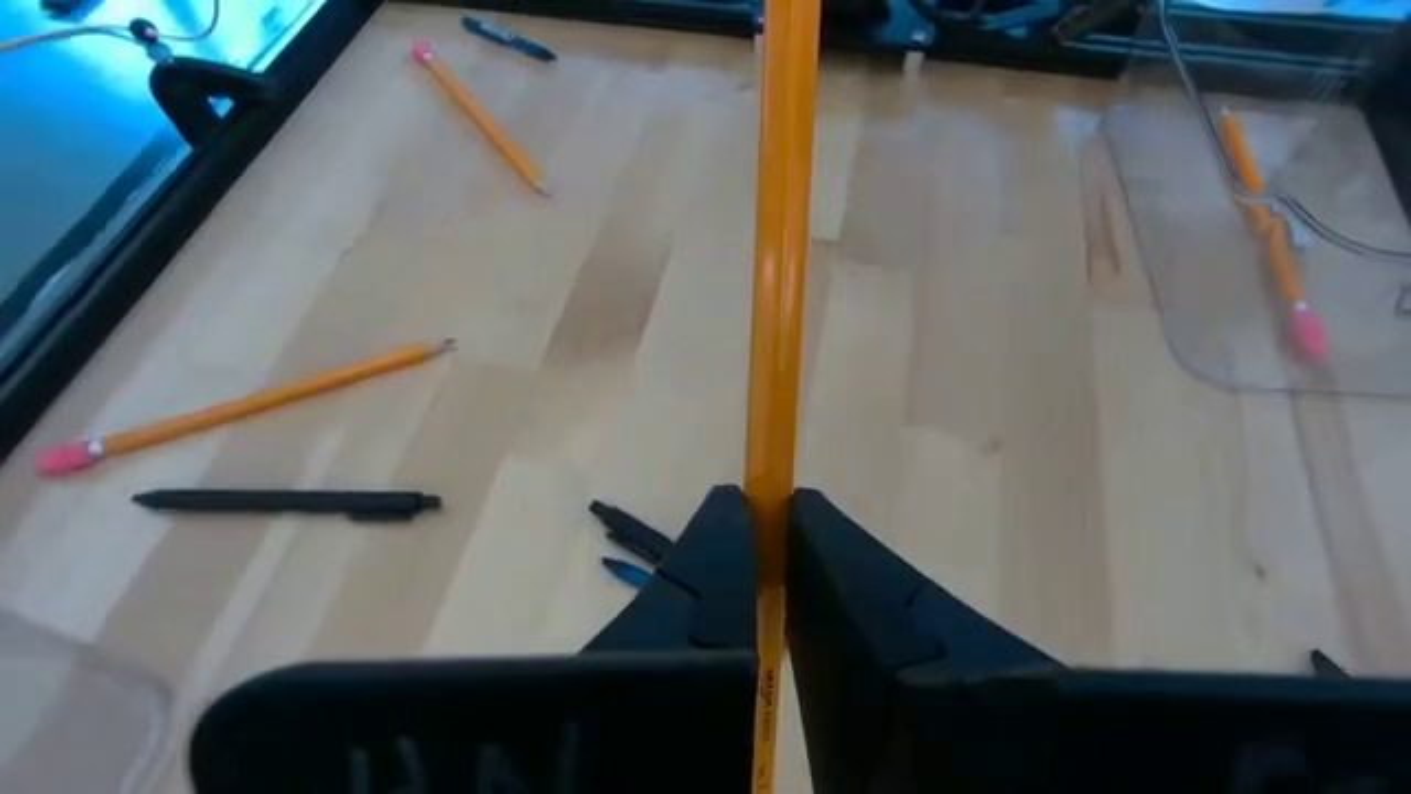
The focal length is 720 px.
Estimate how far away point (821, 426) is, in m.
0.35
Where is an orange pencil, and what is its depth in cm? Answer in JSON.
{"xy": [67, 459], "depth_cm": 34.4}
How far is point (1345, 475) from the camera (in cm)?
33.3
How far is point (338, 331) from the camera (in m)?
0.39
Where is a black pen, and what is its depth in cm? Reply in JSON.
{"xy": [369, 506], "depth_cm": 32.6}
